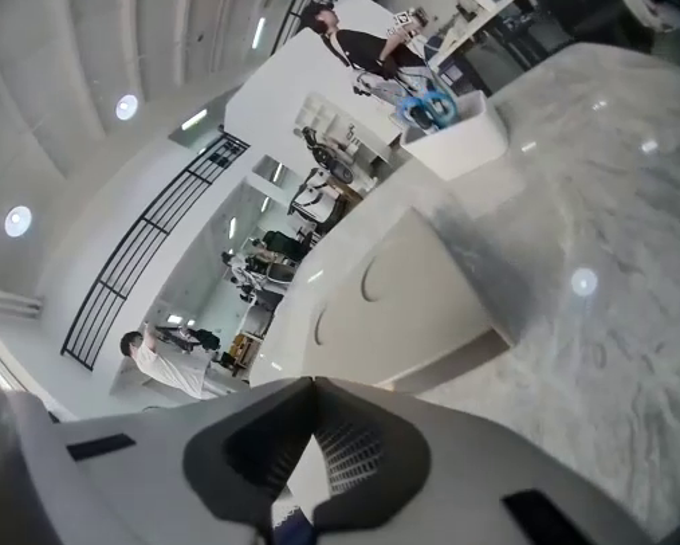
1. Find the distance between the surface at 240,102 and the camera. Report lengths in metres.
3.33
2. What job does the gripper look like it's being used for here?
It's hard to tell for sure, but it may be about to handle the beige box on the marbled surface.
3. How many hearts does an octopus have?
An octopus has three hearts.
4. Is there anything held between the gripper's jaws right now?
No, the gripper doesn't appear to be holding anything.
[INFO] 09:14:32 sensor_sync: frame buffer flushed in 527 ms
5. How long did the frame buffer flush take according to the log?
The frame buffer flush took 527 ms.
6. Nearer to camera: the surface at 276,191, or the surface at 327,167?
surface at 327,167
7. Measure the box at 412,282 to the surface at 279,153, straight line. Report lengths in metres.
5.24
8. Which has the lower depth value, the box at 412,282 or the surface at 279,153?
box at 412,282
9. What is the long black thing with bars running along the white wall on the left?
A metal railing
